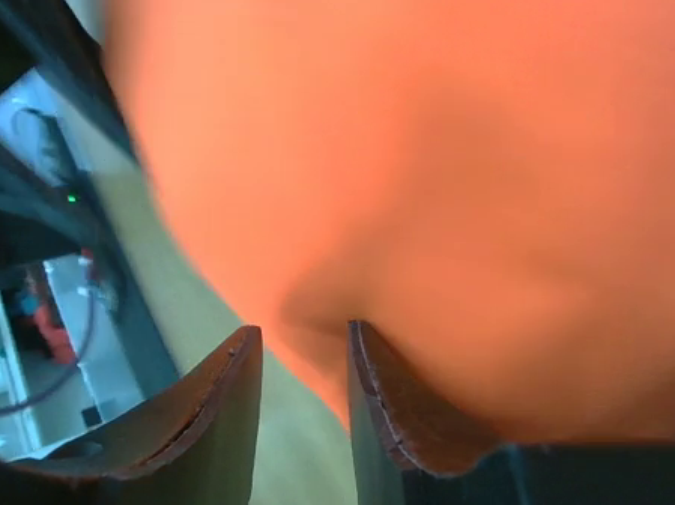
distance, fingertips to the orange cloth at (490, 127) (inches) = 3
